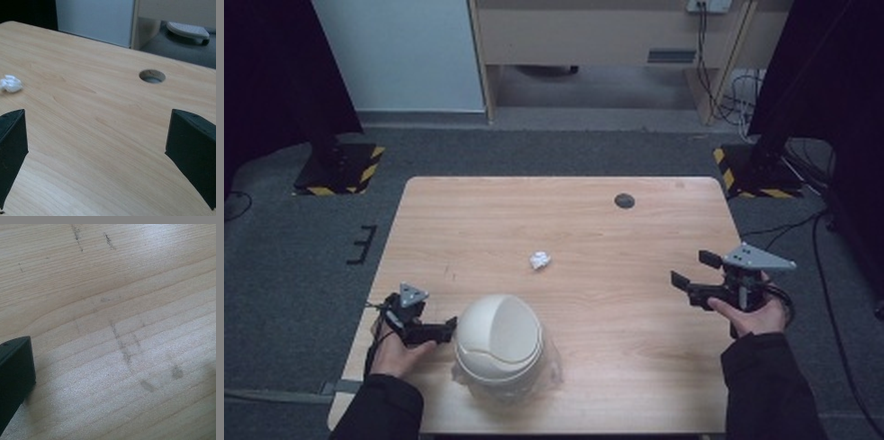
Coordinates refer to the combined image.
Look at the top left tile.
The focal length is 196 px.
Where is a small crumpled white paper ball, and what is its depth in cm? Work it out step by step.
Pixel: (9, 84)
Edge pixels: (0, 79), (21, 89)
Apparent span = sqrt((21 - 0)**2 + (89 - 79)**2) = 23 px
Real span ~ 4.2 cm
Distance = focal length * real span / apparent span = 196 * 4.2 / 23 = 35.8 cm
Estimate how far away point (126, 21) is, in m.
1.474
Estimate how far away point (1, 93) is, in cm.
36.9
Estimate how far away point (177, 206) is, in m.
0.207
